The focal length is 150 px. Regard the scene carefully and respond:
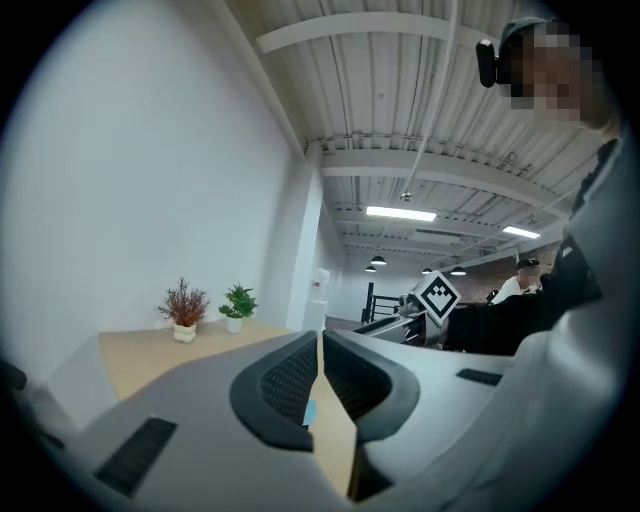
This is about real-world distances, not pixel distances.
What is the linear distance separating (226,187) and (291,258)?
4.052 ft

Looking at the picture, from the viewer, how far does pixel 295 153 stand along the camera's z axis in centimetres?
227.4

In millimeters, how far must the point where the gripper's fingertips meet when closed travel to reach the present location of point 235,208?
1687

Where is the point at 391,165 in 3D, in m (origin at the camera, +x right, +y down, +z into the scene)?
(1.302, -1.679, 2.391)

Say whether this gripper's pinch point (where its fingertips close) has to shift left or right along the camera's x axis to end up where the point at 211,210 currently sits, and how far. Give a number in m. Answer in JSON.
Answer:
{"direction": "left", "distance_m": 1.000}

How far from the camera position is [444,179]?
7.395 feet

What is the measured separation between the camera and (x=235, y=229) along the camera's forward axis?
146.9cm

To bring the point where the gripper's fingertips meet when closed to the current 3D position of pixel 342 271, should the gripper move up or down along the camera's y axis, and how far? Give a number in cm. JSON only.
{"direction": "down", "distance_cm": 68.4}

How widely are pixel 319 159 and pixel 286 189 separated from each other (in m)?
1.00

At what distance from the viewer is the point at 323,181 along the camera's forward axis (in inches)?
117.43

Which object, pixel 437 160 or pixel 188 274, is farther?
pixel 437 160

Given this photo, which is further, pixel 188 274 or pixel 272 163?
pixel 272 163

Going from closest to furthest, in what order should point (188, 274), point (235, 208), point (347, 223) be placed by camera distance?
point (188, 274) < point (235, 208) < point (347, 223)

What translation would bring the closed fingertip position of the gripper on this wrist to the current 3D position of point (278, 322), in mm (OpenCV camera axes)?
(-614, 897, 1898)

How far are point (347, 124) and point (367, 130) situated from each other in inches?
15.06

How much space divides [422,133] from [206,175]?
10.879 ft

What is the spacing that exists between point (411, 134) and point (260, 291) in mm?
3656

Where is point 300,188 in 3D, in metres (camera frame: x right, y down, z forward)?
(-0.336, -1.113, 2.338)

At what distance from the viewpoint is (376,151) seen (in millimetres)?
2521

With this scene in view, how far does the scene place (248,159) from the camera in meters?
1.43

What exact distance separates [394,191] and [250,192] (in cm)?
379.7

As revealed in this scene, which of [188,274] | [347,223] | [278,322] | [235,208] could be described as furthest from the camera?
[347,223]

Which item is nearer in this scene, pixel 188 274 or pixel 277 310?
pixel 188 274

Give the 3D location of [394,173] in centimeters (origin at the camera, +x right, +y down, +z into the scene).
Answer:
(139.8, -157.6, 249.3)

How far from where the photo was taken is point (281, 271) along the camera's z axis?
6.989ft

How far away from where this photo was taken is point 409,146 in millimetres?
2306

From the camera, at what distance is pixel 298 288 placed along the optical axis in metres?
2.31
